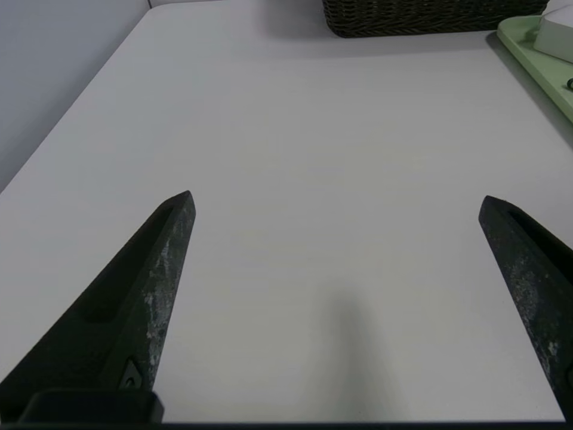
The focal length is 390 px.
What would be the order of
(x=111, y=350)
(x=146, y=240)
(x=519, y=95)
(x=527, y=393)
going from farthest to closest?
(x=519, y=95), (x=527, y=393), (x=146, y=240), (x=111, y=350)

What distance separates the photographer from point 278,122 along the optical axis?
320mm

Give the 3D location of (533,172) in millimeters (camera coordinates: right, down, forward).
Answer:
(169, -29, 252)

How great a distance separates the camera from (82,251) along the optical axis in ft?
0.781

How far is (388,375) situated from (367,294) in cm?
4.3

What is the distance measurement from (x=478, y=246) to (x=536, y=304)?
0.434 ft

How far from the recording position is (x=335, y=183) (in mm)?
261

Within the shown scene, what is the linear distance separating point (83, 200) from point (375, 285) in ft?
0.674

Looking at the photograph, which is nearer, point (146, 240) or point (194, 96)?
point (146, 240)

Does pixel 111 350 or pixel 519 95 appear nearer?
pixel 111 350

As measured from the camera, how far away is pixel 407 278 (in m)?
0.203

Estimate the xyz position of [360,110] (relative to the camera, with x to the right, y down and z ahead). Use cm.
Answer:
(6.3, -8.8, 32.4)

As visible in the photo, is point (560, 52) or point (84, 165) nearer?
point (84, 165)

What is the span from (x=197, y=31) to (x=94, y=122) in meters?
0.207

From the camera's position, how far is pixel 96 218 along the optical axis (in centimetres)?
25.8

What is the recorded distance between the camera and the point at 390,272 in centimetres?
20.7

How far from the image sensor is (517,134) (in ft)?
0.927

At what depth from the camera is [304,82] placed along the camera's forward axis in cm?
36.5

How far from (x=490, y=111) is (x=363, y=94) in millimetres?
108

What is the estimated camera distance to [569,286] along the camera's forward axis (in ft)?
0.262

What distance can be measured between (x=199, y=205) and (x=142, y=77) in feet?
0.706

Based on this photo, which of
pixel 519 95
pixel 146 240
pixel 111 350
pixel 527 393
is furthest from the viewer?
pixel 519 95

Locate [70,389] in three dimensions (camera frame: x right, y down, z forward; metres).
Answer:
(-0.034, 0.027, 0.061)
